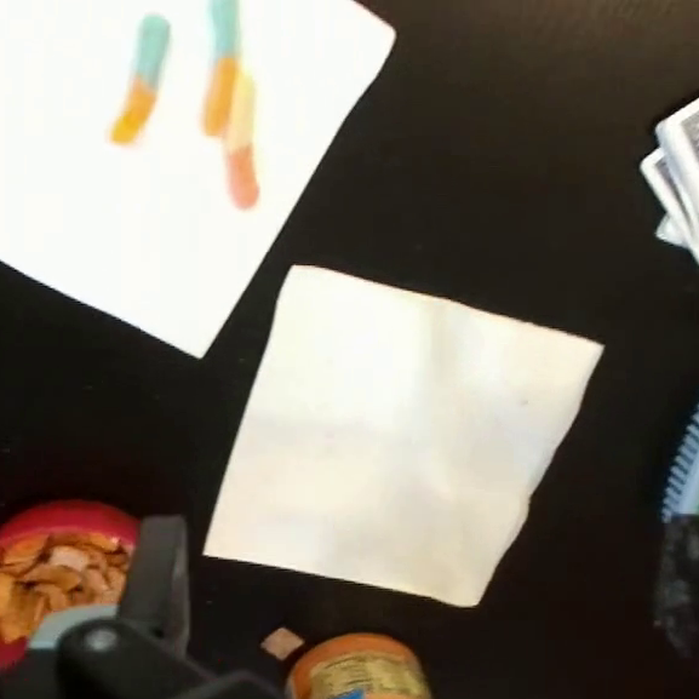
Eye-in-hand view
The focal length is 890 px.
Question: Teleop here, how wide is the plain tissue at pixel (x=402, y=436) so I can set the jaws (meters)? Just the number.
Answer: 0.168

Question: need distance the plain tissue at pixel (x=402, y=436) to the laden tissue at pixel (x=122, y=217)
Answer in meters. Just the number.
Answer: 0.180

